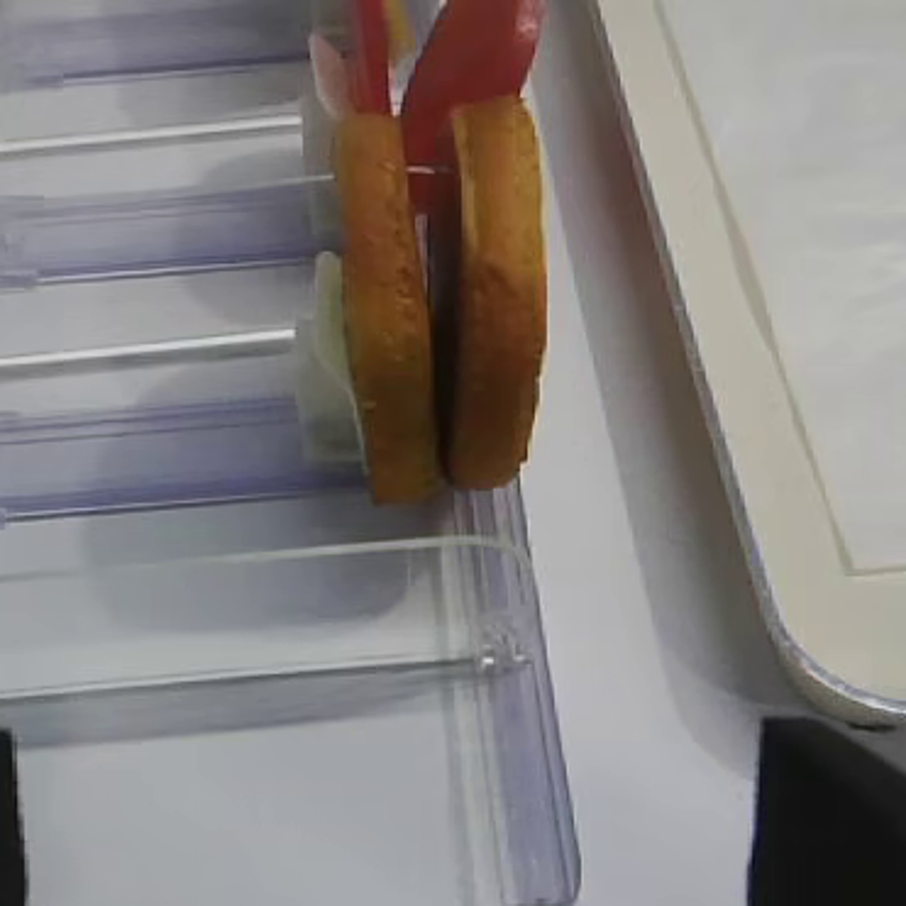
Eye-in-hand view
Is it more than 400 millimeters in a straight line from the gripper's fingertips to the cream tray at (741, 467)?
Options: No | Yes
No
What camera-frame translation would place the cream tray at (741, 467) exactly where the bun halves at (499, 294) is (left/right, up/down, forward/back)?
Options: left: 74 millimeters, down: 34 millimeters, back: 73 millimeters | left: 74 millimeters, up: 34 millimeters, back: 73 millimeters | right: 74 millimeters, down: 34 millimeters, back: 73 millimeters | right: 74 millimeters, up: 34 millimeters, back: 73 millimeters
left: 74 millimeters, up: 34 millimeters, back: 73 millimeters
